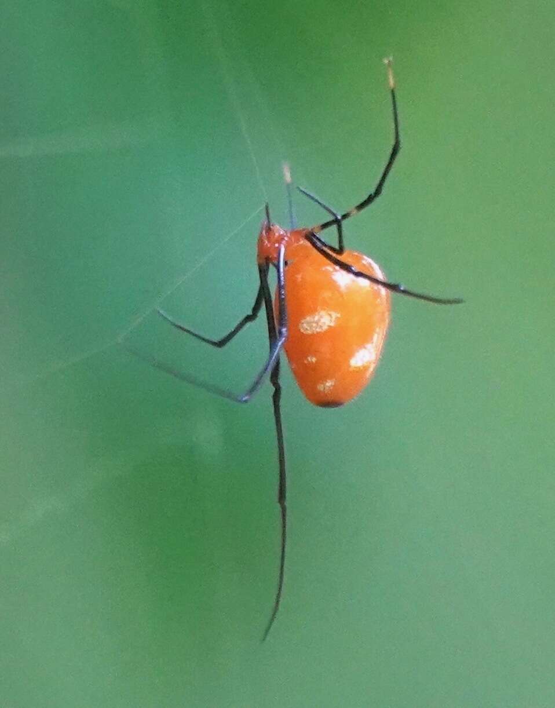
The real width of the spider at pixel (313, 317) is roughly 0.6 centimeters.
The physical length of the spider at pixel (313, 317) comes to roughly 1.2 centimeters.
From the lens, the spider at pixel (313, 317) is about 2.2 centimeters away.
